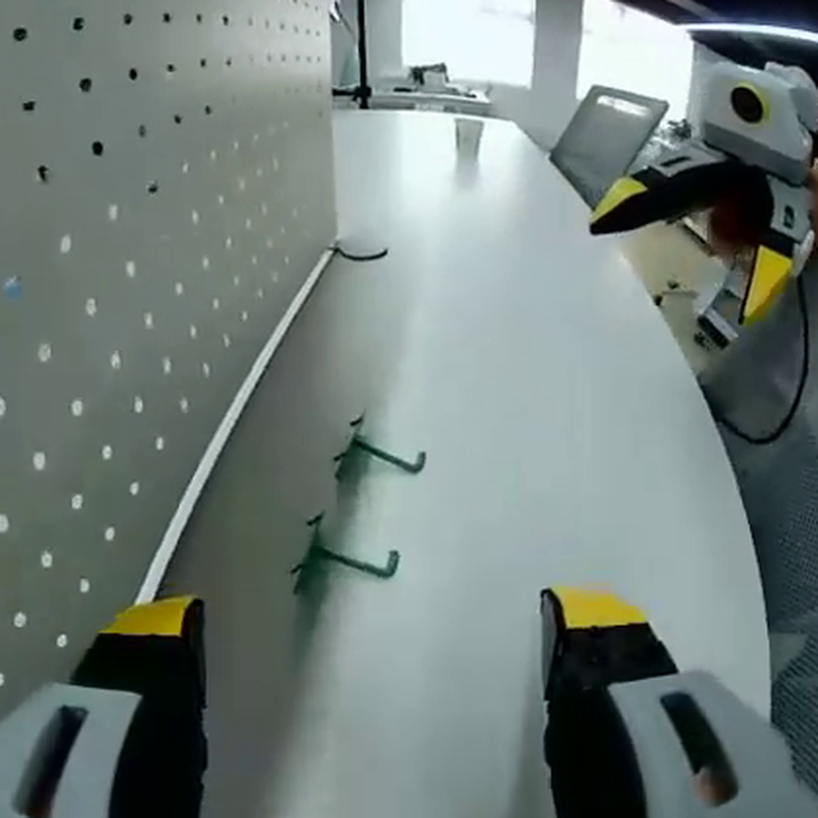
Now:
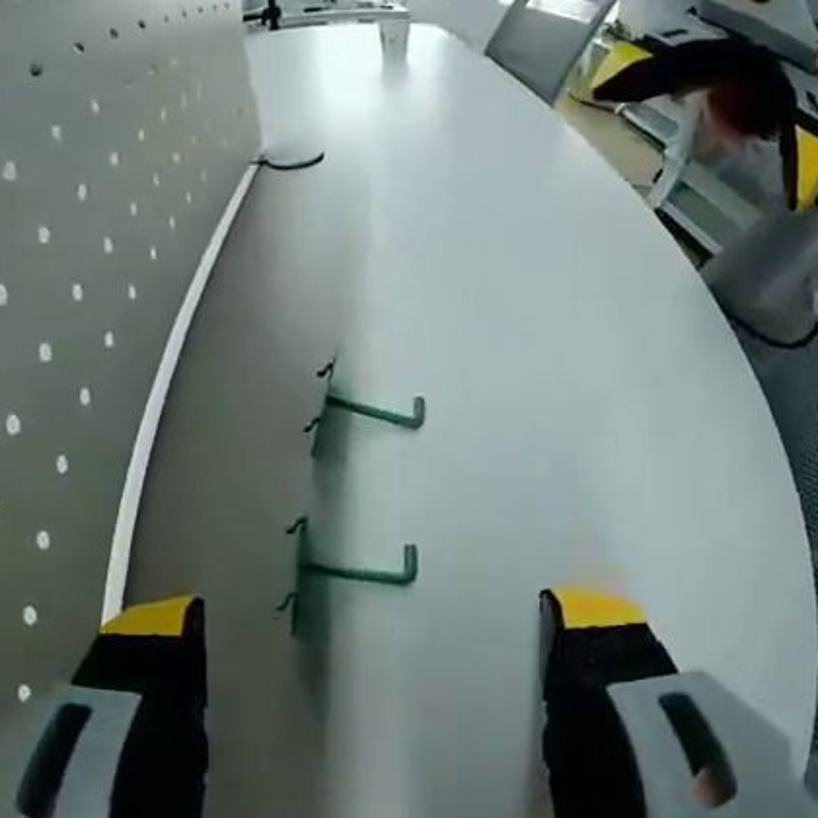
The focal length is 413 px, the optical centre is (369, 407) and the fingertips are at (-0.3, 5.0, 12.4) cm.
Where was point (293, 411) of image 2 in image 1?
[327, 446]
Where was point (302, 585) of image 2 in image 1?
[310, 561]
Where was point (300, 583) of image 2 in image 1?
[309, 559]
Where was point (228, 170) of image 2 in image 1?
[305, 255]
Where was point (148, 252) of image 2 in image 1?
[213, 303]
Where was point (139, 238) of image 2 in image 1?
[207, 290]
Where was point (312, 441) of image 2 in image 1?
[337, 468]
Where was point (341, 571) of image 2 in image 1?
[341, 557]
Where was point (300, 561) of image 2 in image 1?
[312, 545]
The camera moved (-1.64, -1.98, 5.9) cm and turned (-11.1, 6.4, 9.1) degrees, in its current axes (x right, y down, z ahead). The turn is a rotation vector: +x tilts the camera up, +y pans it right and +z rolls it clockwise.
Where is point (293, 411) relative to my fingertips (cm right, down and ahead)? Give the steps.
Same point in image 1: (327, 446)
Lens distortion: small
Without the rotation = (327, 446) rotated by (11.1, -6.4, -9.1) degrees = (280, 376)
Shift in y = 376 - 411 = -35 px
Pixels from centre = 376 - 407 = -31 px
Depth = (focal length * move down - pixels from centre * move ahead) / shift = (413 * (-1.98) - (-31) * 5.9) / (-35) = (-817.74 - (-182.9)) / (-35) = -634.84 / (-35) = 18.1 cm
Right of the camera = (x - centre x) * depth / focal length = (293 - 369) * 18.1 / 413 = -3.3 cm
Down from the camera = (y - centre y) * depth / focal length = (411 - 407) * 18.1 / 413 = 0.2 cm
Offset = (right, down, depth) - fingertips = (-3.3, 0.2, 18.1) - (-0.3, 5.0, 12.4) = (-3.0, -4.8, 5.7) cm
Would closing now pinch that exact spot? no
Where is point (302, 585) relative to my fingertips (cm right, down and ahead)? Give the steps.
Same point in image 1: (310, 561)
Lens distortion: small
Without the rotation = (310, 561) rotated by (11.1, -6.4, -9.1) degrees = (285, 488)
Shift in y = 488 - 585 = -97 px
Pixels from centre = 488 - 407 = 81 px
Depth = (focal length * move down - pixels from centre * move ahead) / shift = (413 * (-1.98) - 81 * 5.9) / (-97) = (-817.74 - 477.9) / (-97) = -1295.64 / (-97) = 13.4 cm
Right of the camera ~ -2.3 cm
Down from the camera ~ 6.2 cm
Offset = (right, down, depth) - fingertips = (-2.3, 6.2, 13.4) - (-0.3, 5.0, 12.4) = (-2.0, 1.2, 1.0) cm
Would closing now pinch that exact spot? maybe
